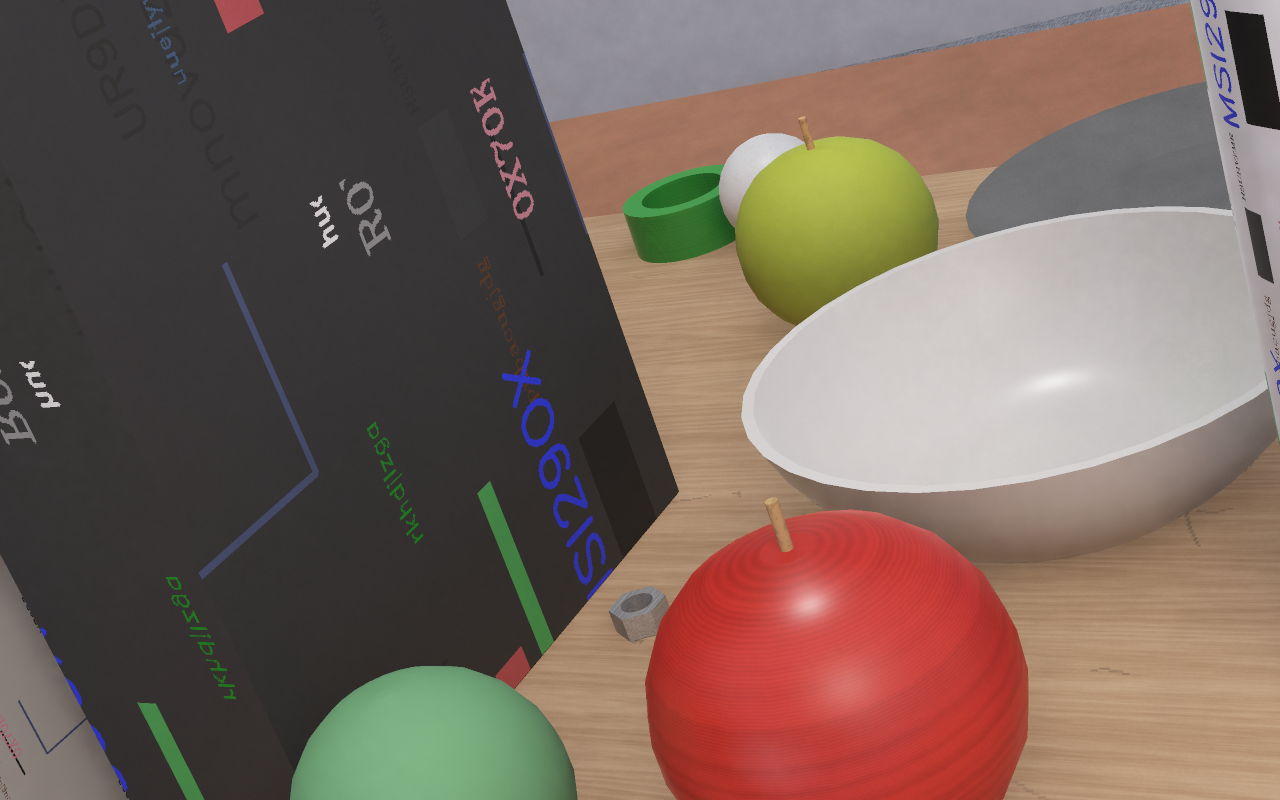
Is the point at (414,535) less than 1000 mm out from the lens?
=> yes
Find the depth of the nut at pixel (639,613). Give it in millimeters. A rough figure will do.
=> 454
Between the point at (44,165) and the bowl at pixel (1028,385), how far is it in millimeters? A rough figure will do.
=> 264
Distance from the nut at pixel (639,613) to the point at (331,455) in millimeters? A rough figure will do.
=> 93
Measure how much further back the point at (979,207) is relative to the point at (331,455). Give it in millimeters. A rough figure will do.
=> 202
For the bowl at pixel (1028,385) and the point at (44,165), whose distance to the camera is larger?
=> bowl at pixel (1028,385)
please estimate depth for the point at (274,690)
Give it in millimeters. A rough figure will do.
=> 385
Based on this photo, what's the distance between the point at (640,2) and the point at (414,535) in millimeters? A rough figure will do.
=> 3123
